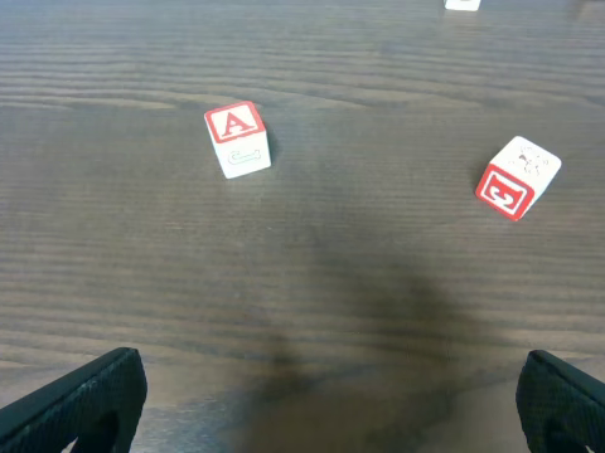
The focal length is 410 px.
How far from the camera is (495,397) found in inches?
7.06

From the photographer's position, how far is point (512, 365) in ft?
0.612

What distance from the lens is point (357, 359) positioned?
0.630 ft

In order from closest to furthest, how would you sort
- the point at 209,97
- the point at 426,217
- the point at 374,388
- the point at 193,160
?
1. the point at 374,388
2. the point at 426,217
3. the point at 193,160
4. the point at 209,97

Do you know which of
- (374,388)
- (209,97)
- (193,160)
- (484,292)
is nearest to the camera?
(374,388)

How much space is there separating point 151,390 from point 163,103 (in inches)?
7.84

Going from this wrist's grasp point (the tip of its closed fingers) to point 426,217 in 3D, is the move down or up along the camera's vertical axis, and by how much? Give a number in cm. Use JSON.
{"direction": "up", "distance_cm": 3.9}

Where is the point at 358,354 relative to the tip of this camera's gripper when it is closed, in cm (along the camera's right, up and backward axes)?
(2.2, -2.7, -9.9)

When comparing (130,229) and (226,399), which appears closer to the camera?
(226,399)

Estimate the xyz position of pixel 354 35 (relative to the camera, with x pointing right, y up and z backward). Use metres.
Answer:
(0.044, 0.160, -0.340)

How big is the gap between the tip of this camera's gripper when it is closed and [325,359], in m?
0.102

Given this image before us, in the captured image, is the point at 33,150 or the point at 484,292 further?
the point at 33,150

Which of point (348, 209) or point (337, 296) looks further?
point (348, 209)

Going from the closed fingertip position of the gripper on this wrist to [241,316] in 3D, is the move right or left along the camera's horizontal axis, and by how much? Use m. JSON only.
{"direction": "left", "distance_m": 0.035}

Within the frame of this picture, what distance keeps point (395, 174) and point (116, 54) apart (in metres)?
0.244

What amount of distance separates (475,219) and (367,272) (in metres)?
0.074

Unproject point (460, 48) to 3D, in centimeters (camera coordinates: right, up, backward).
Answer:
(13.0, 14.7, -32.7)

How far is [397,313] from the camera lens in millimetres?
203

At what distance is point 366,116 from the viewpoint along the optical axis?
285 millimetres

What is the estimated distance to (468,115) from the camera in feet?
0.928

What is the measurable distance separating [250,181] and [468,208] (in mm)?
133

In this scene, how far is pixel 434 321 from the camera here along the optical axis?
20.0 cm

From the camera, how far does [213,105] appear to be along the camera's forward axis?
0.974 ft

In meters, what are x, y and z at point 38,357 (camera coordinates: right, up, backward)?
(-0.124, -0.062, -0.200)

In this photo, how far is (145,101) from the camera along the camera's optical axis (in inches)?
11.88

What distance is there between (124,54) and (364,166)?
0.722 ft

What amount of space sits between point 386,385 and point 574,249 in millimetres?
133
